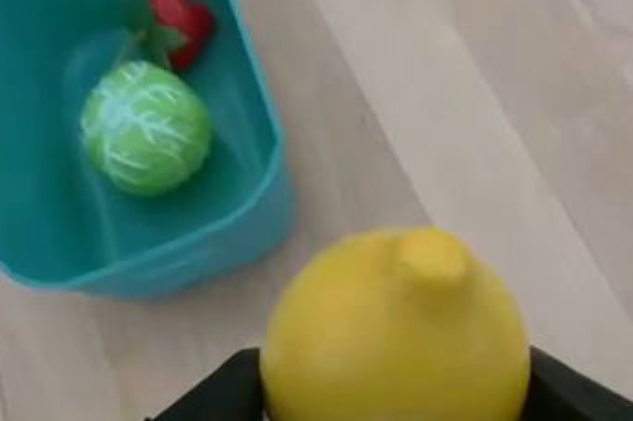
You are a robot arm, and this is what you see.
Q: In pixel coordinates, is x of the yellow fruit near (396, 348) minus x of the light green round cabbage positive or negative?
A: positive
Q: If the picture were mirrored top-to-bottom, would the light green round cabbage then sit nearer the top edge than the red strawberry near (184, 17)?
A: yes
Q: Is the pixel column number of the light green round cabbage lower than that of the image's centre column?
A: yes
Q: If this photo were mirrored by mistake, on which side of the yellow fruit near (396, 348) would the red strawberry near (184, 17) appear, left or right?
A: right
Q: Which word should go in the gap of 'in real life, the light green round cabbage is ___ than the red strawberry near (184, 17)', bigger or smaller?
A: bigger
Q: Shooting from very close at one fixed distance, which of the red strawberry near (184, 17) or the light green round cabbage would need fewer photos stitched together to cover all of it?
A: the red strawberry
